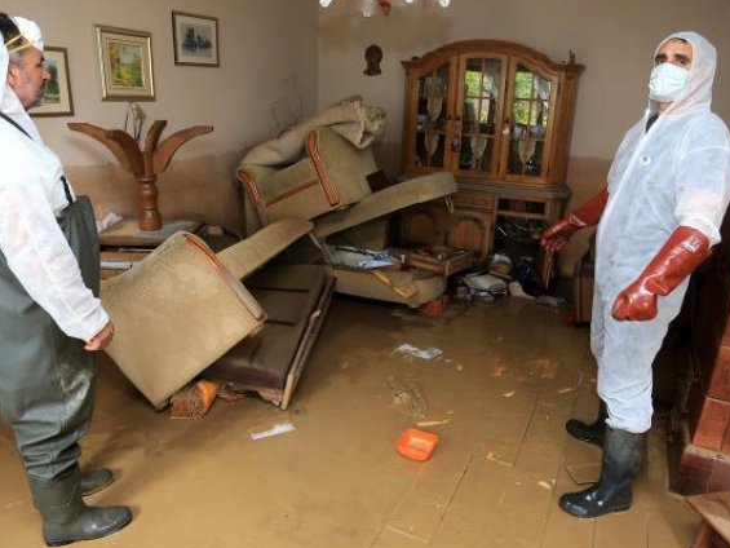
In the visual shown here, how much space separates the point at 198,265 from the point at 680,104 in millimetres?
1853

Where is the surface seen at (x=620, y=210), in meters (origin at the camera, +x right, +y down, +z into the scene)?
(0.84, -0.21, 1.81)

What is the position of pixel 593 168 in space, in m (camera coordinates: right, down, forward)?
(1.77, -0.81, 4.26)

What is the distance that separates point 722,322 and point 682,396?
0.66 m

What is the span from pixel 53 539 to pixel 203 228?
6.53ft

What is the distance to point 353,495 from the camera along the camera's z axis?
80.8 inches

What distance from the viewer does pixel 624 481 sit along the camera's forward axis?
1977 millimetres

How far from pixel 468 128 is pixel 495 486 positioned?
280 centimetres

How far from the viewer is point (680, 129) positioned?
1.67 metres

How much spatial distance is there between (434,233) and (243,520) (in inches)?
113

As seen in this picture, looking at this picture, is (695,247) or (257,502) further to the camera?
(257,502)

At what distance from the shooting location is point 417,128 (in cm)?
431

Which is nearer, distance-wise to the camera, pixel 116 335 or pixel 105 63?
pixel 116 335

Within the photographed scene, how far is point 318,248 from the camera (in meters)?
3.63

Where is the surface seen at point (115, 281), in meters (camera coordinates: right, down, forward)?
(-1.04, 0.03, 2.32)

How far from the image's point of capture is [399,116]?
4.79m

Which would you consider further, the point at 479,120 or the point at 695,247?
the point at 479,120

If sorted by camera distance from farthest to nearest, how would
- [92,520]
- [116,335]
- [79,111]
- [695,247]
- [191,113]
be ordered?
[191,113] → [79,111] → [116,335] → [92,520] → [695,247]

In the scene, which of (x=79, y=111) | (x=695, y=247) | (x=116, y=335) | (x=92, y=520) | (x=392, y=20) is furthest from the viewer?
(x=392, y=20)

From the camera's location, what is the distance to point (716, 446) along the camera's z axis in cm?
196

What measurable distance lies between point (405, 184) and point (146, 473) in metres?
2.25

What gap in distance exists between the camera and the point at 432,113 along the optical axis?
13.9 ft

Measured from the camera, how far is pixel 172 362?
2.35 meters
